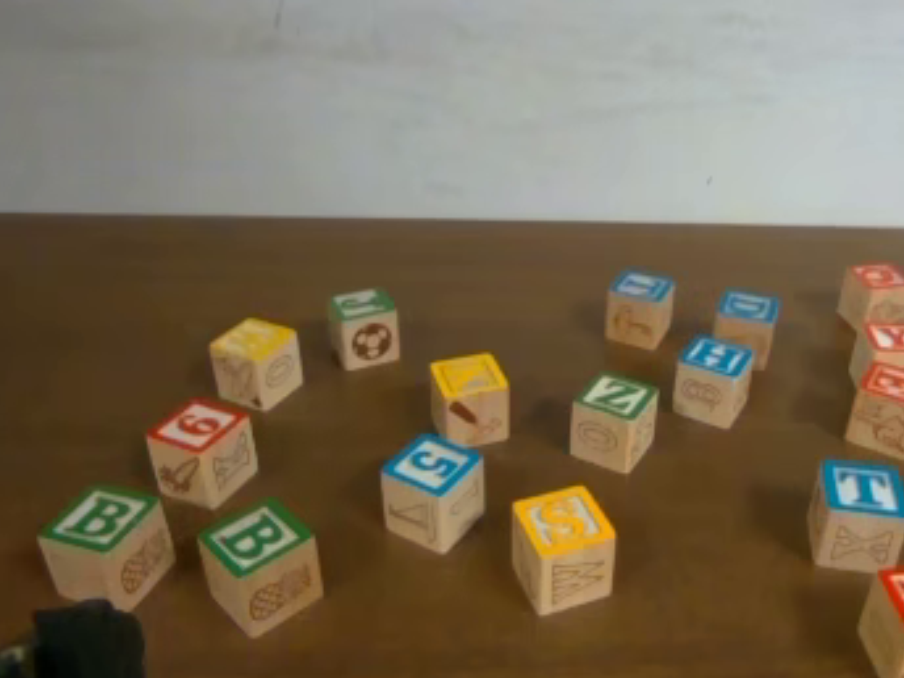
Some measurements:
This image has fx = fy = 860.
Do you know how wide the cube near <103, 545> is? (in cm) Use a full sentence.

The cube near <103, 545> is approximately 4.5 cm in width.

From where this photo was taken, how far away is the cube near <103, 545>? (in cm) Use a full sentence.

The photo places the cube near <103, 545> at a depth of 29.4 cm.

